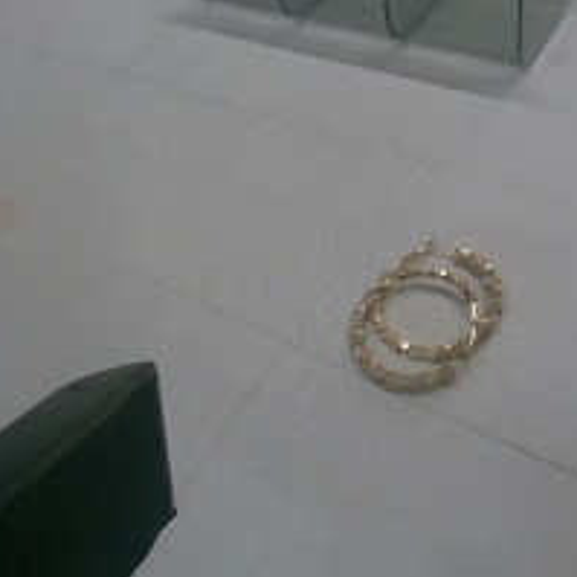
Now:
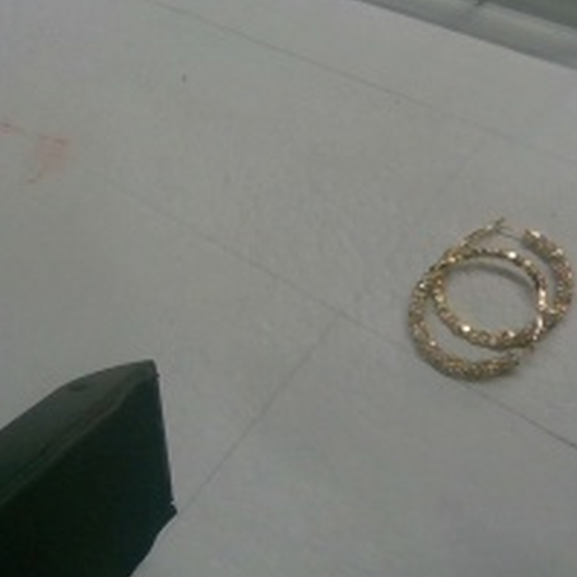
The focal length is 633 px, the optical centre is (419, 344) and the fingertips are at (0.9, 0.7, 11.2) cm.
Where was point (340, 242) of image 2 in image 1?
[282, 275]
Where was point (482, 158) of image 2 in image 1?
[412, 185]
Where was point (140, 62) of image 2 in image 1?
[83, 122]
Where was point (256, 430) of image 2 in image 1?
[211, 460]
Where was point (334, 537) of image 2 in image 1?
[291, 556]
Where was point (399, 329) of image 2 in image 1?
[342, 352]
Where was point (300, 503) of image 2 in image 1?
[256, 526]
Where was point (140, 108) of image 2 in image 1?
[85, 166]
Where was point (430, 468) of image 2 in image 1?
[379, 480]
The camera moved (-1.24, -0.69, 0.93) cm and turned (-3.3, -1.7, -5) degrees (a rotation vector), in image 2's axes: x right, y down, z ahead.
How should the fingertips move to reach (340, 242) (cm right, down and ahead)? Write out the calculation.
Match in image 1: (282, 275)
Lens distortion: small
Corrected for the turn = (282, 275) rotated by (3.3, 1.7, 5) degrees = (309, 227)
Parallax in x = 309 - 340 = -31 px
Pixels from centre = 309 - 419 = -110 px
Depth = (focal length * move right - pixels from centre * move ahead) / parallax = (633 * (-1.24) - (-110) * 0.93) / (-31) = (-784.92 - (-102.3)) / (-31) = -682.62 / (-31) = 22.0 cm
Right of the camera = (x - centre x) * depth / focal length = (340 - 419) * 22.0 / 633 = -2.7 cm
Down from the camera = (y - centre y) * depth / focal length = (242 - 344) * 22.0 / 633 = -3.5 cm
Offset = (right, down, depth) - fingertips = (-2.7, -3.5, 22.0) - (0.9, 0.7, 11.2) = (-3.6, -4.2, 10.8) cm
If I closed now, would that point be between the fingertips? no
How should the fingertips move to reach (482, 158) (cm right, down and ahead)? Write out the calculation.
Match in image 1: (412, 185)
Lens distortion: small
Corrected for the turn = (412, 185) rotated by (3.3, 1.7, 5) degrees = (447, 146)
Parallax in x = 447 - 482 = -35 px
Pixels from centre = 447 - 419 = 28 px
Depth = (focal length * move right - pixels from centre * move ahead) / parallax = (633 * (-1.24) - 28 * 0.93) / (-35) = (-784.92 - 26.04) / (-35) = -810.96 / (-35) = 23.2 cm
Right of the camera = (x - centre x) * depth / focal length = (482 - 419) * 23.2 / 633 = 2.3 cm
Down from the camera = (y - centre y) * depth / focal length = (158 - 344) * 23.2 / 633 = -6.8 cm
Offset = (right, down, depth) - fingertips = (2.3, -6.8, 23.2) - (0.9, 0.7, 11.2) = (1.4, -7.5, 12.0) cm
If I closed now, would that point be between the fingertips? no
